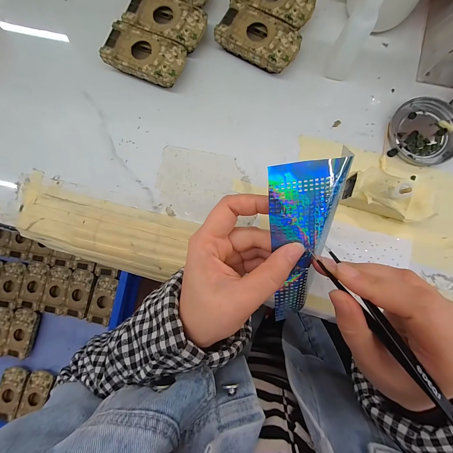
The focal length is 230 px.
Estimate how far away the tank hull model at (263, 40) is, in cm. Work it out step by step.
Endpoints: (221, 20), (295, 56)
Actual span ~ 10.0 cm
Span in pixels = sqrt((295 - 221)**2 + (56 - 20)**2) = 82 px
Distance from the camera = focal length * actual span / span in pixels = 230 * 10.0 / 82 = 28.0 cm
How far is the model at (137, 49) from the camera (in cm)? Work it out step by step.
Endpoints: (106, 41), (182, 70)
Actual span ~ 10.1 cm
Span in pixels = sqrt((182 - 106)**2 + (70 - 41)**2) = 81 px
Distance from the camera = focal length * actual span / span in pixels = 230 * 10.1 / 81 = 28.7 cm
